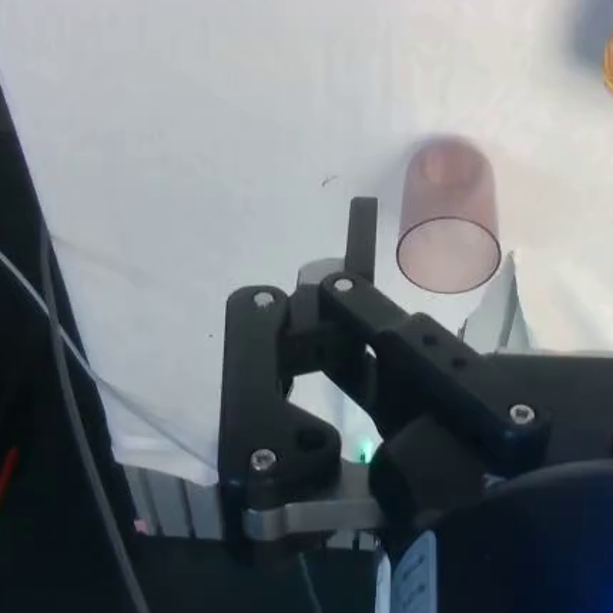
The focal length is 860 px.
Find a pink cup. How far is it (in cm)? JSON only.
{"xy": [449, 215], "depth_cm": 55.1}
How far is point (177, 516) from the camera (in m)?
1.022
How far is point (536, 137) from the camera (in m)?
0.609
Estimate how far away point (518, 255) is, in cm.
69.2
